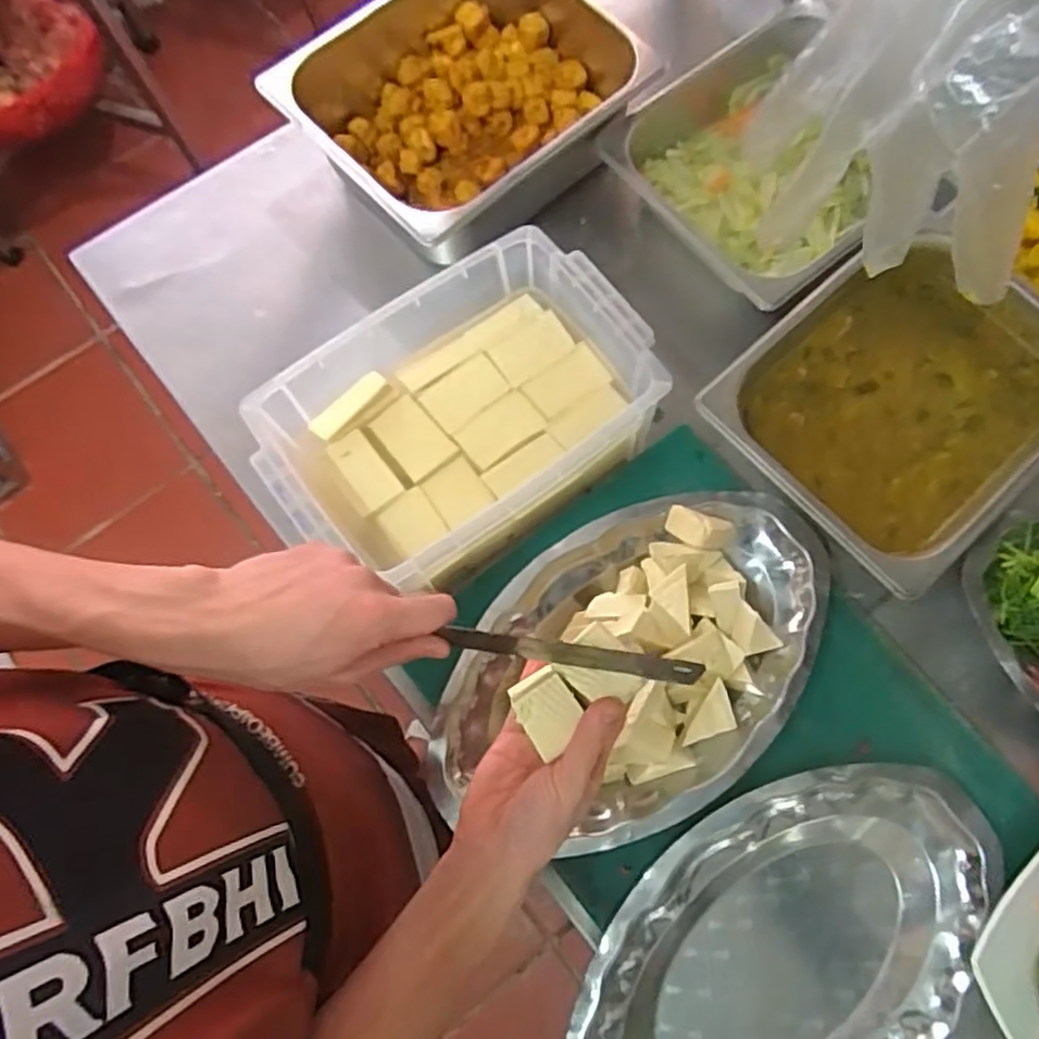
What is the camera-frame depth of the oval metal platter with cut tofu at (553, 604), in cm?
62.0
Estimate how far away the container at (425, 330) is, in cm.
65.6
